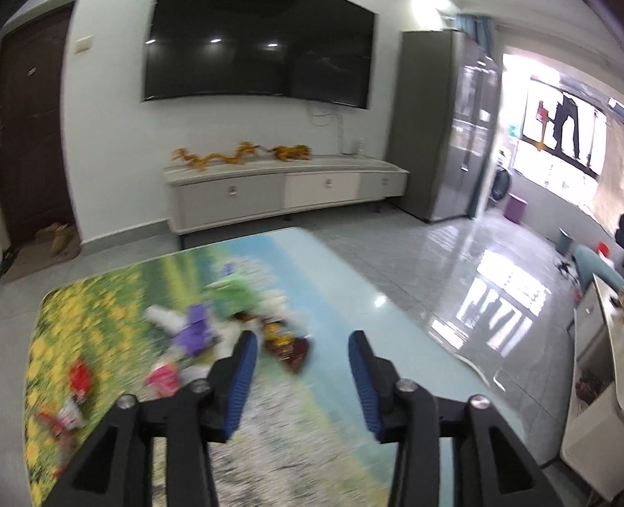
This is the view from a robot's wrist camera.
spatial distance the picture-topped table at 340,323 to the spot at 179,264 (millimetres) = 297
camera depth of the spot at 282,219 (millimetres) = 1725
